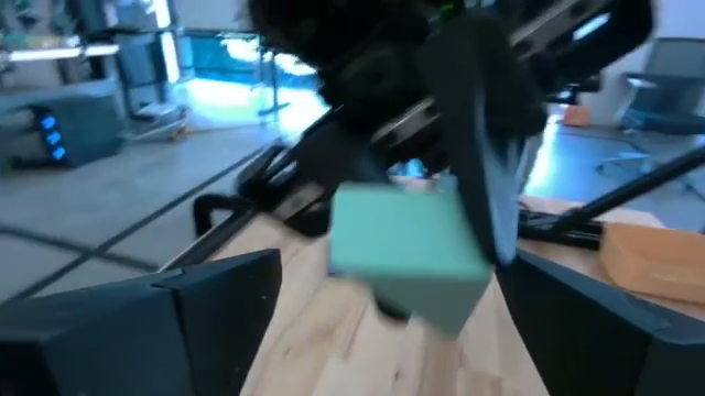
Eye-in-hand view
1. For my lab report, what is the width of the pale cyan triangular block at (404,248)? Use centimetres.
3.6
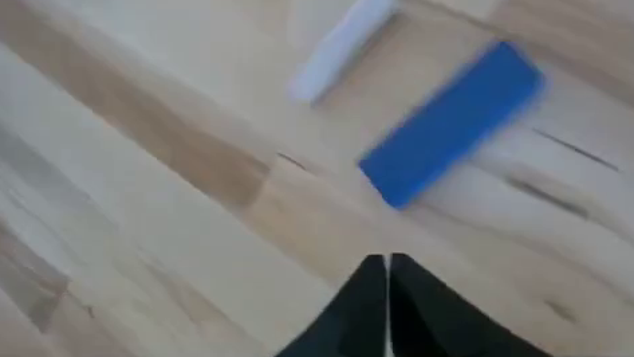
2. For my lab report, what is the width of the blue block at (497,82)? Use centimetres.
2.6
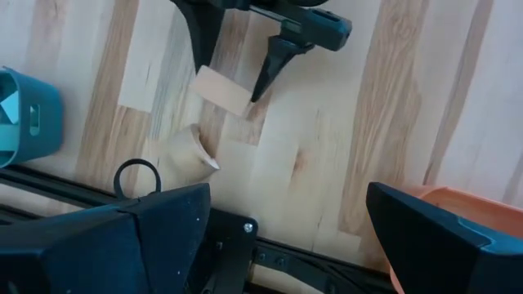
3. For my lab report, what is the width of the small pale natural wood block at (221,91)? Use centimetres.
2.9
